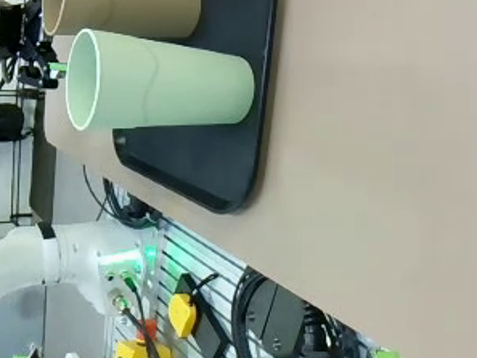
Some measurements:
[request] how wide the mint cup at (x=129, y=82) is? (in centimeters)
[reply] 7.2
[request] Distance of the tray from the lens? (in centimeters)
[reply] 61.8
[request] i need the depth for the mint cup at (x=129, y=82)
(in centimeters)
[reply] 45.8
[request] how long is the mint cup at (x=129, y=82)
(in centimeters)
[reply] 17.3
